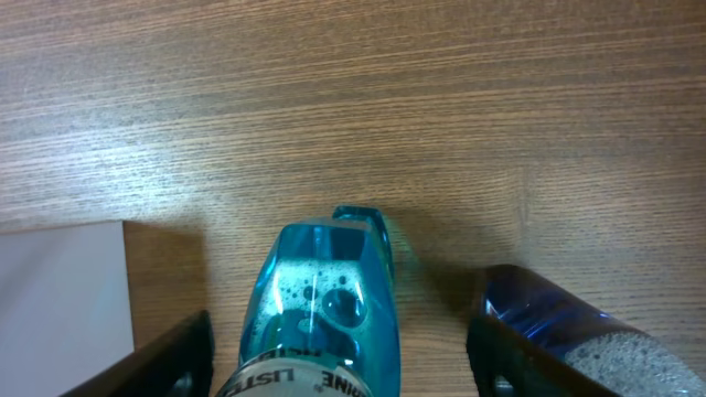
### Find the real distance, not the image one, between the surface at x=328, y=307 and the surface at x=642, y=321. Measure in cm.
Around 21.3cm, point to point.

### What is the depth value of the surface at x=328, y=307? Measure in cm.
Its depth is about 7.4cm.

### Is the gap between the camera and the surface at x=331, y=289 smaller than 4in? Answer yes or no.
yes

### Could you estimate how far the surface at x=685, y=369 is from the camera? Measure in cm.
Around 10.4cm.

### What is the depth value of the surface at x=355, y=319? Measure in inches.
Looks like 2.9in.

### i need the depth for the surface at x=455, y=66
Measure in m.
Looks like 0.205m.

